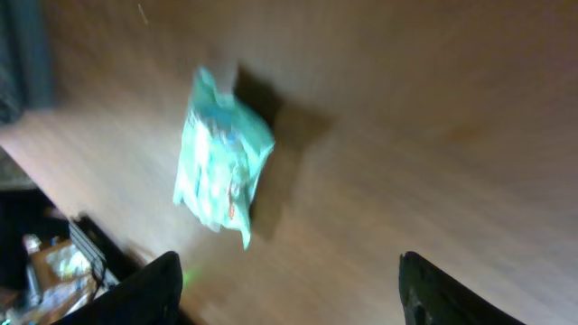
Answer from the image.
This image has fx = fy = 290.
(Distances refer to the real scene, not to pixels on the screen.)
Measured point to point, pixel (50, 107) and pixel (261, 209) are 374 mm apart.
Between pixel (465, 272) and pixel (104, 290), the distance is 469 mm.
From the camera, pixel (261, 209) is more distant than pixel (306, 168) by 39 mm.
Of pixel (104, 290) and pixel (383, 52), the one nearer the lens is pixel (383, 52).
